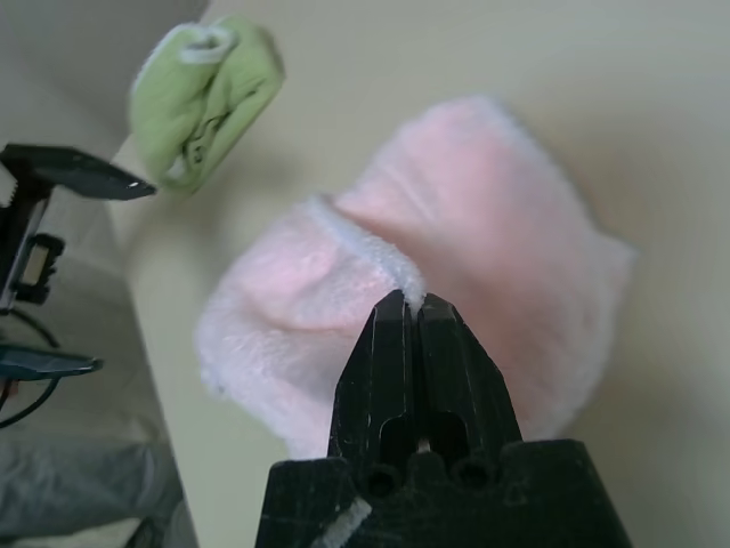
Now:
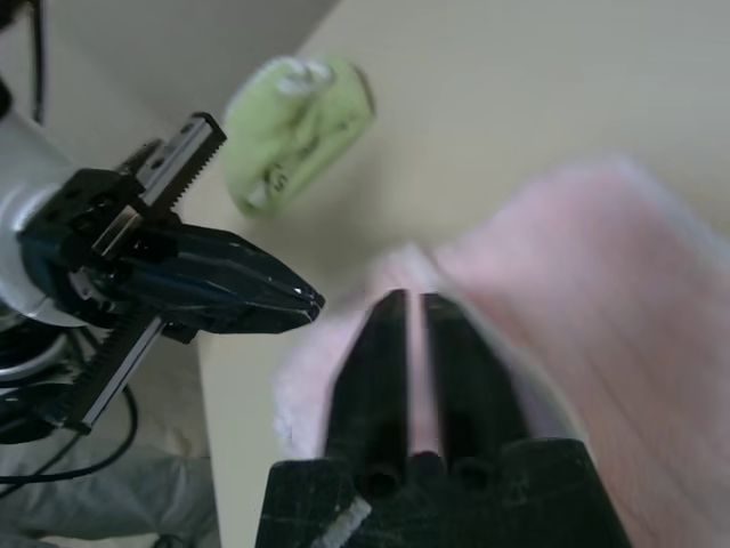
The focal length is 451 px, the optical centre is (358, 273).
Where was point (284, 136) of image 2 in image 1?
[195, 107]
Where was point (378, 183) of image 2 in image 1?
[292, 145]
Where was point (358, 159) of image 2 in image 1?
[272, 123]
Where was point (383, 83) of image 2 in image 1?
[289, 44]
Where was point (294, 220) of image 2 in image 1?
[217, 192]
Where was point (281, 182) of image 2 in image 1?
[199, 155]
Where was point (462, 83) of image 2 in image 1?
[363, 38]
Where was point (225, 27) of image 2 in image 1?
out of view
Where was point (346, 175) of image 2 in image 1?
[261, 140]
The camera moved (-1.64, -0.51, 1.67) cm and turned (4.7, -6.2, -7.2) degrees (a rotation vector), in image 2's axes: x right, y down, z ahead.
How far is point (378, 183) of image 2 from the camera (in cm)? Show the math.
In image 1: (292, 145)
Lens distortion: small
With the camera's turn undone = (292, 145) rotated by (-4.7, 6.2, 7.2) degrees = (356, 181)
Parallax in x = 356 - 378 = -22 px
Pixels from centre = 356 - 358 = -2 px
Depth = (focal length × move right - pixels from centre × move ahead) / parallax = (451 × (-1.64) - (-2) × 1.67) / (-22) = (-739.64 - (-3.34)) / (-22) = -736.3 / (-22) = 33.5 cm
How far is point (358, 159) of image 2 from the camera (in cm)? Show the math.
In image 1: (272, 123)
Lens distortion: small
With the camera's turn undone = (272, 123) rotated by (-4.7, 6.2, 7.2) degrees = (339, 158)
Parallax in x = 339 - 358 = -19 px
Pixels from centre = 339 - 358 = -19 px
Depth = (focal length × move right - pixels from centre × move ahead) / parallax = (451 × (-1.64) - (-19) × 1.67) / (-19) = (-739.64 - (-31.73)) / (-19) = -707.91 / (-19) = 37.3 cm
